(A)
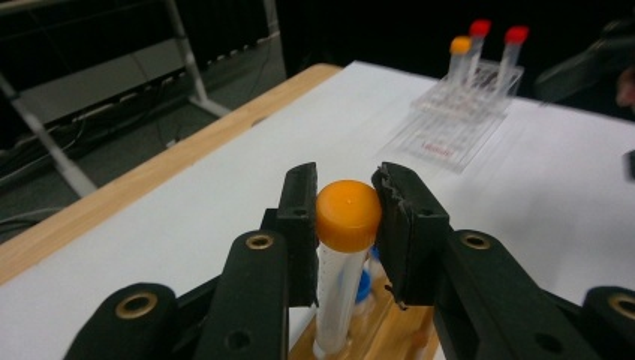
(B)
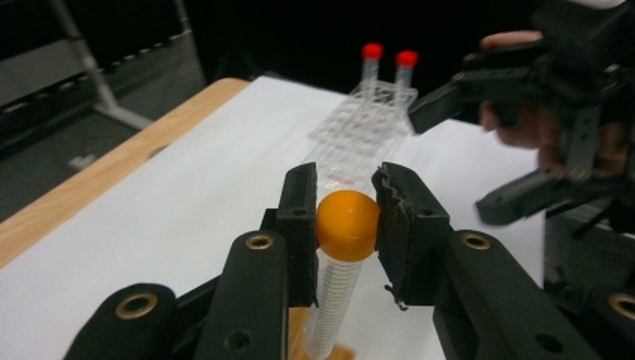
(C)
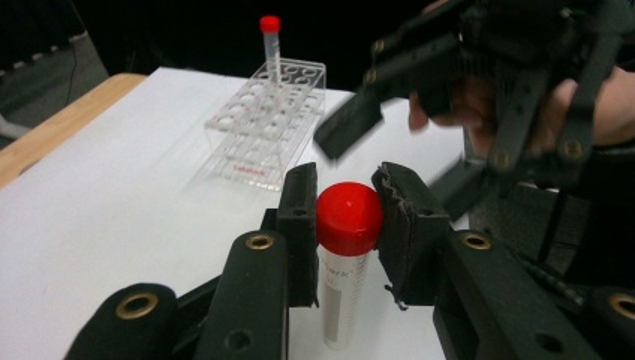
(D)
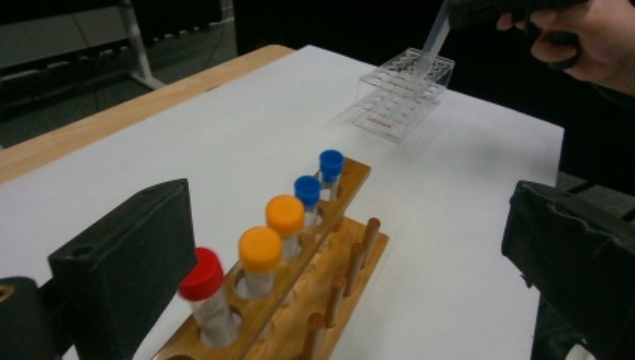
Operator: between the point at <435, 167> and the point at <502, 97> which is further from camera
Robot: the point at <502, 97>
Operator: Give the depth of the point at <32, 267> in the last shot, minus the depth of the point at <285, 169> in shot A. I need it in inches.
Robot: -6.3 inches
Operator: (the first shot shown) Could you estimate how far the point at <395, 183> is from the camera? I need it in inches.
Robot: 3.4 inches
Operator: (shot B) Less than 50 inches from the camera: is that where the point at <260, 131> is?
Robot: yes
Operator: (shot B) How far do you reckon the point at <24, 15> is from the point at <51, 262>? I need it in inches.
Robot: 63.5 inches
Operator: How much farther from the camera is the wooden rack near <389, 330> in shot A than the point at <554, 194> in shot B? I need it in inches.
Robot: 3.3 inches
